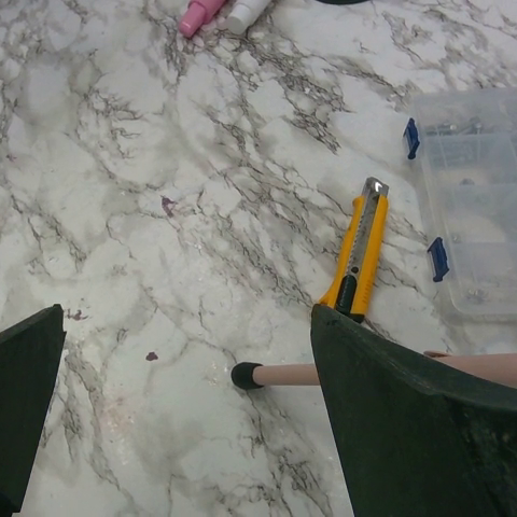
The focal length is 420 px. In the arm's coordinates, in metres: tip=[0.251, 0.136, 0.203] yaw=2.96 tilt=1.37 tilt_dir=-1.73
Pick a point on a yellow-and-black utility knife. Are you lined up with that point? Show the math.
Yellow-and-black utility knife: pixel (347, 295)
Where the gripper would land if lowered vertically: (228, 409)
Offset right in the image ≈ 0.096 m
Offset up in the image ≈ 0.076 m
Image right, in the arm's axes = (cos(yaw), sin(yaw)) = (cos(2.96), sin(2.96)) = (-0.984, 0.181)
Image up, in the arm's axes = (-sin(yaw), cos(yaw)) = (-0.181, -0.984)
Move = offset right × image right + offset up × image up = 0.096 × (-0.984, 0.181) + 0.076 × (-0.181, -0.984) = (-0.108, -0.057) m
Goal = tip + move = (0.251, 0.136) + (-0.108, -0.057) = (0.143, 0.079) m
Distance to move = √((-0.108)² + (-0.057)²) = 0.122 m
Lined up (within 0.02 m)? 0.122 ≥ 0.02, so no
